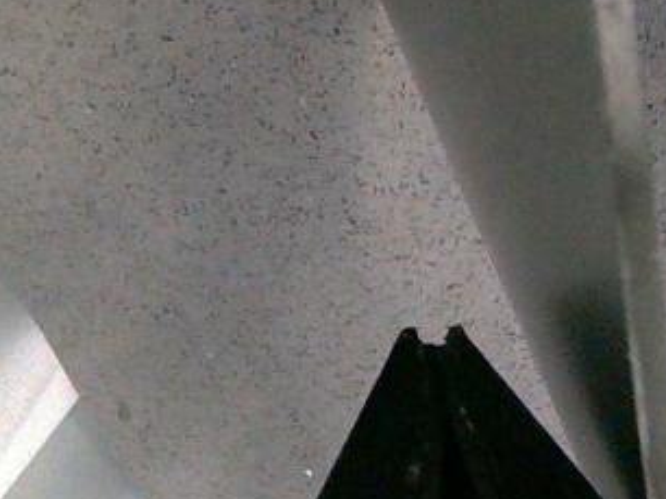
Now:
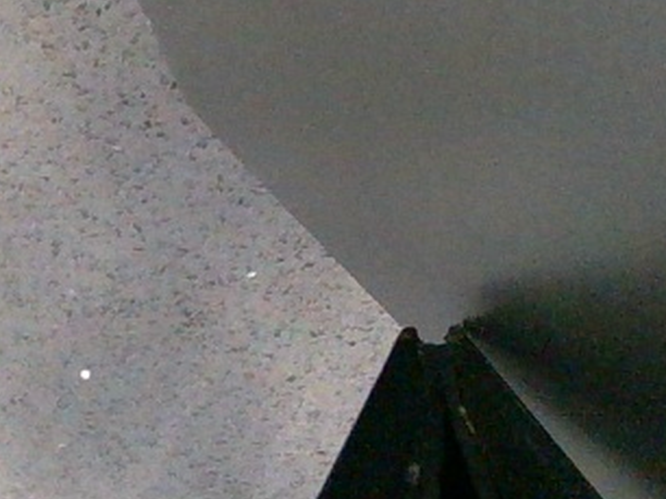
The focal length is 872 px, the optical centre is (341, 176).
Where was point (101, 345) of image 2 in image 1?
[262, 254]
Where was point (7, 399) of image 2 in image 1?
[161, 309]
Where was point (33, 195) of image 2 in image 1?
[212, 103]
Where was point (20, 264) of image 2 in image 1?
[191, 173]
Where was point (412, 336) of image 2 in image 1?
on the gripper
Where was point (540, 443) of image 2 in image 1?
on the gripper
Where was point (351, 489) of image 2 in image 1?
on the gripper
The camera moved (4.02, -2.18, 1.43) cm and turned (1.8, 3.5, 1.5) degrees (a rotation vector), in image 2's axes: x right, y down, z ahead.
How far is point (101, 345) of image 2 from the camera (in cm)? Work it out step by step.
Match in image 1: (262, 254)
Lens distortion: small
With the camera's turn undone = (262, 254) rotated by (-1.8, -3.5, -1.5) degrees = (210, 285)
Parallax in x = 210 − 101 = 109 px
Pixels from centre = 210 − 341 = -131 px
Depth = (focal length × move right − pixels from centre × move ahead) / parallax = (872 × 4.02 − (-131) × 1.43) / 109 = (3505.44 − (-187.33)) / 109 = 3692.77 / 109 = 33.9 cm
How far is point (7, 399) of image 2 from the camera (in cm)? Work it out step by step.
Match in image 1: (161, 309)
Lens distortion: small
With the camera's turn undone = (161, 309) rotated by (-1.8, -3.5, -1.5) degrees = (108, 345)
Parallax in x = 108 − 7 = 101 px
Pixels from centre = 108 − 341 = -233 px
Depth = (focal length × move right − pixels from centre × move ahead) / parallax = (872 × 4.02 − (-233) × 1.43) / 101 = (3505.44 − (-333.19)) / 101 = 3838.63 / 101 = 38.0 cm
